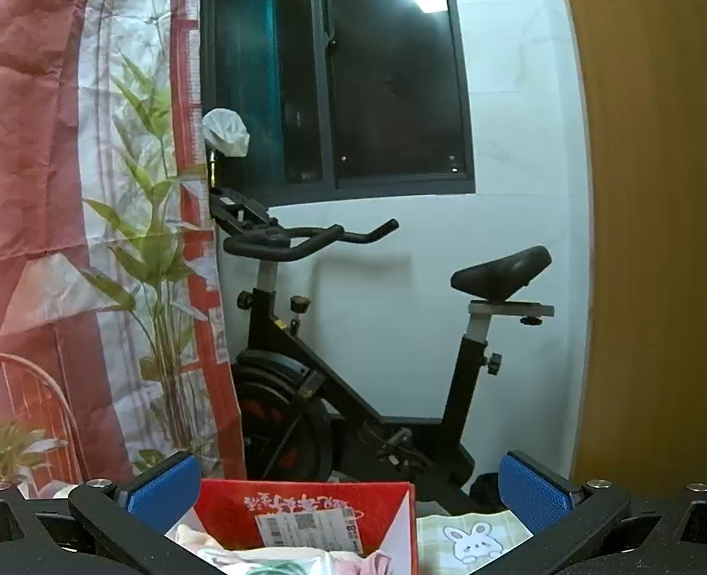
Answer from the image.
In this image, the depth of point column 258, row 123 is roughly 173 centimeters.
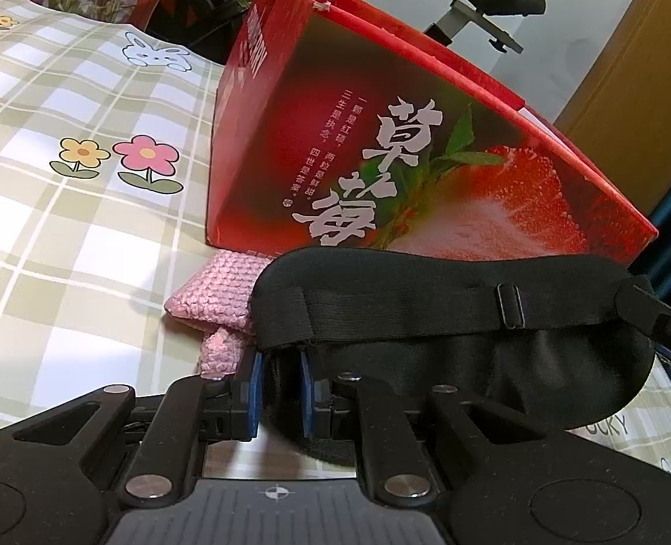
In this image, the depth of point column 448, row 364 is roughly 17 centimeters.
